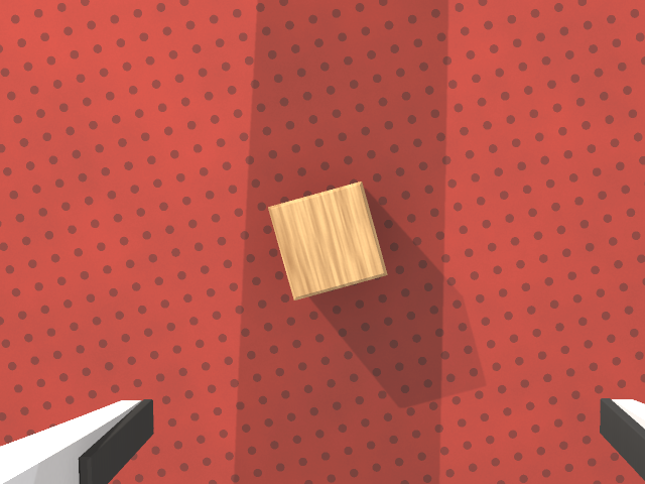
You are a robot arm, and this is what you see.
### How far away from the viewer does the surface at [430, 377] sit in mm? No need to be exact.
349mm

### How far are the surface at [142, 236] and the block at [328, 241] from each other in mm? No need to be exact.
105mm

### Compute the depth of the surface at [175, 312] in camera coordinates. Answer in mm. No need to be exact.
355mm

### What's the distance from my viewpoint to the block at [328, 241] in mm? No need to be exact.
306mm

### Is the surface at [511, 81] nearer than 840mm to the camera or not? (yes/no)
yes

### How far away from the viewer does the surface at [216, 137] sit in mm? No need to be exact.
350mm

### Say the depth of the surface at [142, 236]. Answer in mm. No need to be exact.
354mm

